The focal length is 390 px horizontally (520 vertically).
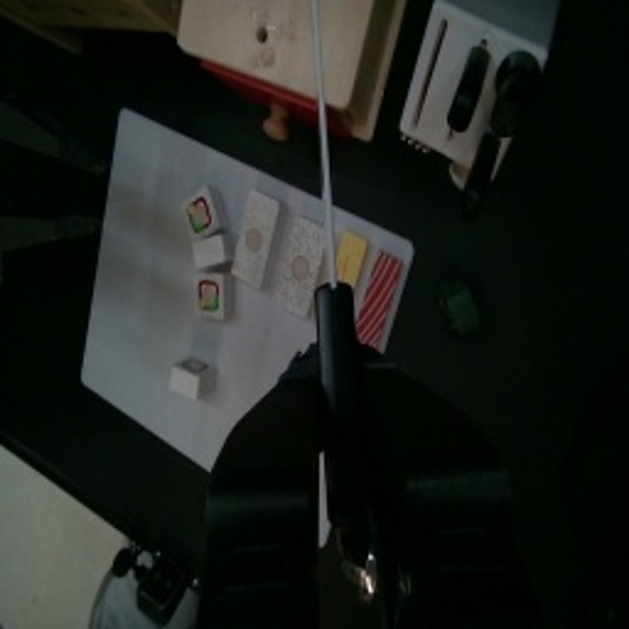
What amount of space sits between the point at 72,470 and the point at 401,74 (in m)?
0.560

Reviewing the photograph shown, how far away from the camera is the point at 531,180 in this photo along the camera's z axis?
1.102 ft

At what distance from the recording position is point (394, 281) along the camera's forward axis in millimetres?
365

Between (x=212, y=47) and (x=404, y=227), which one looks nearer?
(x=212, y=47)

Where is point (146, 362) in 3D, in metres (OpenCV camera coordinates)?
(-0.208, 0.046, 0.470)

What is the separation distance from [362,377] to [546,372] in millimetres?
308

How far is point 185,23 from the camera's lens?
29.8cm

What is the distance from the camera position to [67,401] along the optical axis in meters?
0.517

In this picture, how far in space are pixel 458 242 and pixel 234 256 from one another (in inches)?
8.65

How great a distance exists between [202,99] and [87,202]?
18.5cm

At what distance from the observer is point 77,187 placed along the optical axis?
478mm

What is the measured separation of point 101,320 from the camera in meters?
0.485

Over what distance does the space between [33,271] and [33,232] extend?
24.8 centimetres

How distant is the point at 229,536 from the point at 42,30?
53.5 centimetres

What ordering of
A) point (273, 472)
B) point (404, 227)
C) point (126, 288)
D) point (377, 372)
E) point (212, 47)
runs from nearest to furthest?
1. point (273, 472)
2. point (377, 372)
3. point (212, 47)
4. point (404, 227)
5. point (126, 288)

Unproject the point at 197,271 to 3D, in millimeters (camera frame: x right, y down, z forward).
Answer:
(-126, -33, 409)

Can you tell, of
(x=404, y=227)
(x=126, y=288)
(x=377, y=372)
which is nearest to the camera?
(x=377, y=372)

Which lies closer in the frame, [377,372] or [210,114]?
[377,372]

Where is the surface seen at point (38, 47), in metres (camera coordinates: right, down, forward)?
(-0.352, -0.251, 0.483)

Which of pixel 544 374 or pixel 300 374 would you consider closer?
pixel 300 374

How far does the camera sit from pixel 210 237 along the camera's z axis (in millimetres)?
405

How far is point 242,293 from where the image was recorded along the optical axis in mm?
422

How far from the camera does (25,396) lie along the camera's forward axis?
21.30 inches
